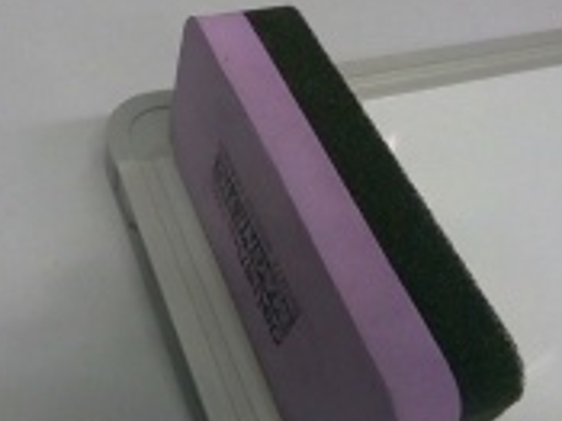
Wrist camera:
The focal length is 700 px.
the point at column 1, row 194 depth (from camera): 19.3 cm
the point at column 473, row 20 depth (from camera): 28.7 cm
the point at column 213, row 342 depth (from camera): 16.8 cm
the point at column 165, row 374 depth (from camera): 17.2 cm
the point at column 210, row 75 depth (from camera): 16.3 cm
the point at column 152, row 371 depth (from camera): 17.2 cm
